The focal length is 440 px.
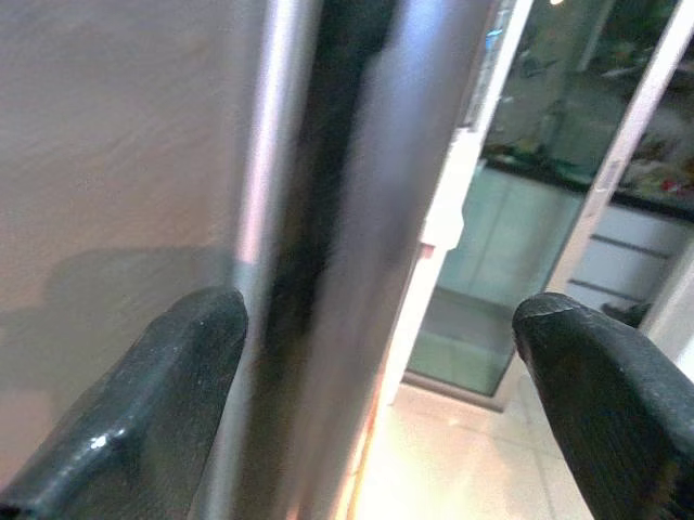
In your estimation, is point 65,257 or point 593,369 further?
point 65,257

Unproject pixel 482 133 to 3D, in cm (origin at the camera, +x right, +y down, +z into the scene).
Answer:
(30.7, -29.6, 103.2)

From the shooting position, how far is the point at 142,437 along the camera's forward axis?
61 millimetres

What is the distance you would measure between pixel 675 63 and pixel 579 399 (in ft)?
4.138

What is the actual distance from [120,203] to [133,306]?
2.5 centimetres

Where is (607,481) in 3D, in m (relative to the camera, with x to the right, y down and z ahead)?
(0.040, 0.034, 0.068)

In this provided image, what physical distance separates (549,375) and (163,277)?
0.087m

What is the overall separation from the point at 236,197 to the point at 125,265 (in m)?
0.030

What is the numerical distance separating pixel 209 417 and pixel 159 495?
17 millimetres

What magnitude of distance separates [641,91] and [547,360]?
123.5 centimetres

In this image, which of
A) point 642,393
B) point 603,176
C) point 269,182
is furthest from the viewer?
point 603,176

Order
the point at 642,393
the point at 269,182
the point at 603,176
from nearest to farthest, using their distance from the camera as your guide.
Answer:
the point at 642,393
the point at 269,182
the point at 603,176

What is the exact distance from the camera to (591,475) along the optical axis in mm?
72

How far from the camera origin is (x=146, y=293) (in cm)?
10.5

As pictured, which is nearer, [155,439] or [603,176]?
[155,439]

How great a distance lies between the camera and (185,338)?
2.64 inches

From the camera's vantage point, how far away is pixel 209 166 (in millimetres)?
98

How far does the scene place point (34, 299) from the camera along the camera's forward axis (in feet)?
0.367

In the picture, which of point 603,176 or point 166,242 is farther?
point 603,176

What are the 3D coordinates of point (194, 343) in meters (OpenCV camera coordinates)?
(-0.024, 0.013, 0.069)

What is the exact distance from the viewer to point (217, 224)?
0.336ft

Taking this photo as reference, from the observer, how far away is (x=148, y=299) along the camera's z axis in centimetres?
10.6

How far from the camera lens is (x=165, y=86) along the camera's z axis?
0.291ft
